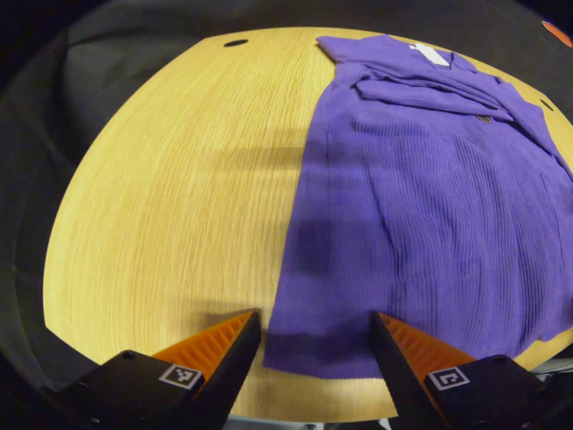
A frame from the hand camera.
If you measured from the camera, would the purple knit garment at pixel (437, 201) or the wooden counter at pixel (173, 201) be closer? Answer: the purple knit garment
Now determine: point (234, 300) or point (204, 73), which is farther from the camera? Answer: point (204, 73)
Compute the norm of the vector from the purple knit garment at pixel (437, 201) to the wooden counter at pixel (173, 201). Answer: 8.9 inches
